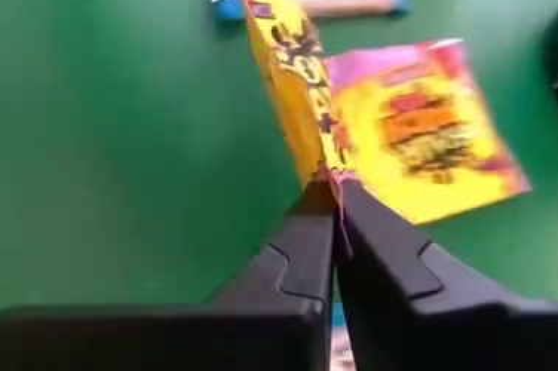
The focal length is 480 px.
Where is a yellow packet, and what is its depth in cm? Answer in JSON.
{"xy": [281, 30], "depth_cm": 11.2}
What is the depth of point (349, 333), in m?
0.088
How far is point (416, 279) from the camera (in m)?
0.063
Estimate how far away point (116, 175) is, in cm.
15.8
